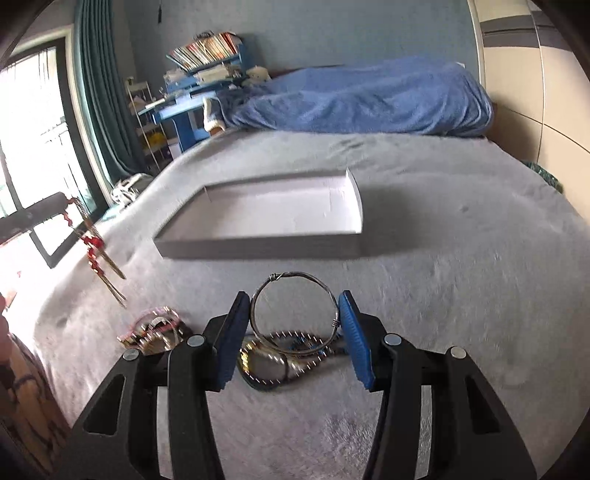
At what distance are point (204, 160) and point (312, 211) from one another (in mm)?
542

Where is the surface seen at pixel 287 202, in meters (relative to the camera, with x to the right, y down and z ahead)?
(-0.009, -0.068, 0.385)

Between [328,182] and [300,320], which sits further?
[328,182]

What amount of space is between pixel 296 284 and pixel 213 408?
6.02 inches

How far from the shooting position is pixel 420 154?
0.532 metres

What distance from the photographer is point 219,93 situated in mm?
971

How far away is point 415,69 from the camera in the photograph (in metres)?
0.735

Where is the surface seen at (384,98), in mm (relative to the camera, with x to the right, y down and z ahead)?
(404, -630, 792)

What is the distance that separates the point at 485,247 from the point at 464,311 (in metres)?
0.124

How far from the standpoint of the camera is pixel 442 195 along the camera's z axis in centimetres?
34.5

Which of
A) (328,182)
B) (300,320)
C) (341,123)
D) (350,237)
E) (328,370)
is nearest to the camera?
(328,370)

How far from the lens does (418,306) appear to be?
0.191 m

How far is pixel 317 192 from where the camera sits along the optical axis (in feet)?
1.297

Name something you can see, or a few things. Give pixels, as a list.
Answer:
- thin twisted silver wire bangle [295,301]

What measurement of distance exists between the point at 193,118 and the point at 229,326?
7.386 feet

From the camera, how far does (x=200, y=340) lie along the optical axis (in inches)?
2.94

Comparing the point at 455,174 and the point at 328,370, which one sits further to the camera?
the point at 455,174

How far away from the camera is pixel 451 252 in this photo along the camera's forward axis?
23.5cm
